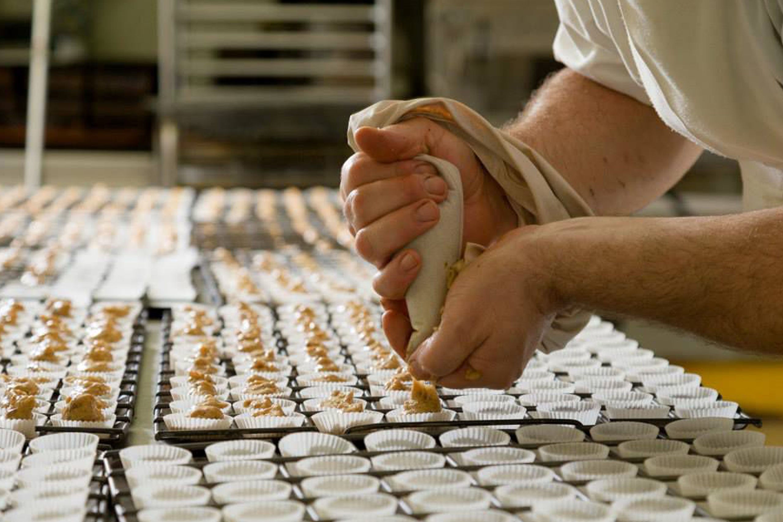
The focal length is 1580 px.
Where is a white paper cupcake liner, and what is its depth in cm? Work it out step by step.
Pixel: (533, 494)
Edges: (495, 496), (576, 491)
Apparent size = √((576 - 495)² + (496 - 491)²) = 81 px
Actual size ≈ 4.9 cm
Depth = focal length · actual size / apparent size = 1580 · 4.9 / 81 = 95.6 cm
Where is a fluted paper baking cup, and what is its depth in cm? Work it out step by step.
Pixel: (355, 505)
Edges: (312, 507), (396, 504)
Apparent size = √((396 - 312)² + (507 - 504)²) = 84 px
Actual size ≈ 4.9 cm
Depth = focal length · actual size / apparent size = 1580 · 4.9 / 84 = 92.2 cm
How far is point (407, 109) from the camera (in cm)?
116.3
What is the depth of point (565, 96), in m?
1.350
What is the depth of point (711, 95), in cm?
114.4
